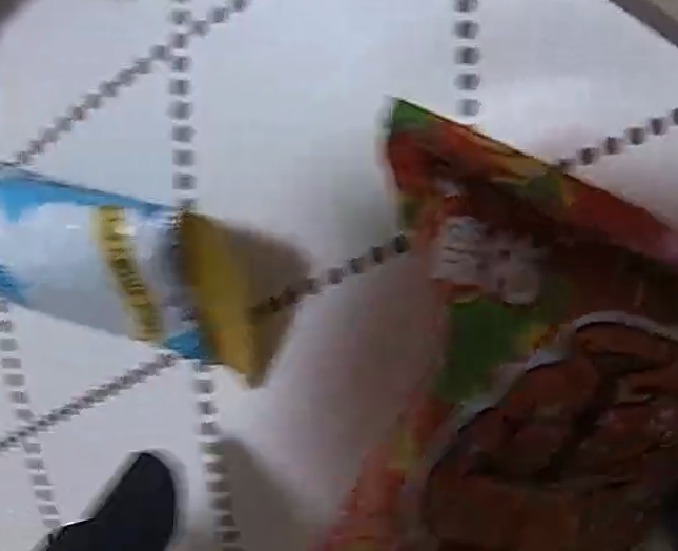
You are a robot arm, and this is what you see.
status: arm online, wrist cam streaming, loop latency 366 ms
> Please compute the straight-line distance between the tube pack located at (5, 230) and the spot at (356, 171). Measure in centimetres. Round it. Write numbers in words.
seven centimetres
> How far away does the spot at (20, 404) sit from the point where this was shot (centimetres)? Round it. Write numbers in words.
fifteen centimetres
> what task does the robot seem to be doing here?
picking up packaged items
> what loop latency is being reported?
366 ms
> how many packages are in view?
There are two packages in view.
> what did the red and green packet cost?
I can't tell its price from the photo.
